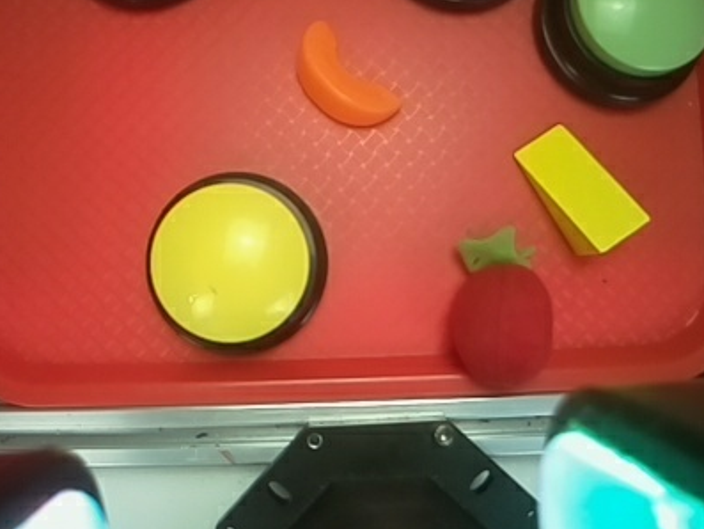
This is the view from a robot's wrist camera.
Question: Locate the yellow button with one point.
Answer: (233, 263)

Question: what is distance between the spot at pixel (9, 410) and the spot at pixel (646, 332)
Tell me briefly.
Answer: Estimated: 320 mm.

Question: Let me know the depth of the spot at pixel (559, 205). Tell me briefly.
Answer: Roughly 283 mm from the viewpoint.

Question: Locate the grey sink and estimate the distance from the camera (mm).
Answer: I can't see the grey sink here.

